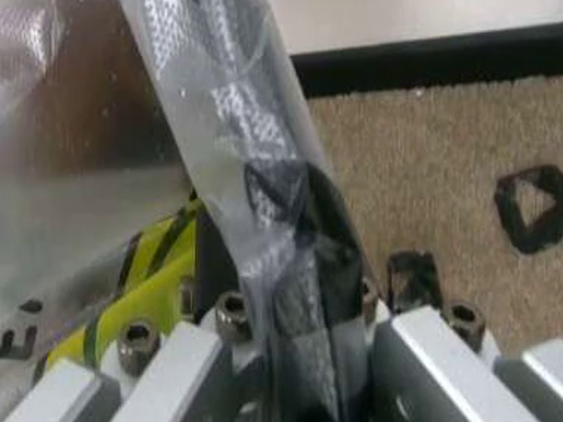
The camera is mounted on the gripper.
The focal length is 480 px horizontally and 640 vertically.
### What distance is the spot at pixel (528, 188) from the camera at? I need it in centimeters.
About 47.1 cm

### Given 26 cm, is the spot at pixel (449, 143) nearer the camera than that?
No

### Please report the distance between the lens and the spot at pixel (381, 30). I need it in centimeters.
About 50.0 cm

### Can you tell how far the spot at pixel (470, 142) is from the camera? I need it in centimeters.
About 50.2 cm

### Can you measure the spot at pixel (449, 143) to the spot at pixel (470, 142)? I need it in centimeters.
About 1.8 cm

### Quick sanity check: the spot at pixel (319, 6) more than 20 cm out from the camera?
Yes

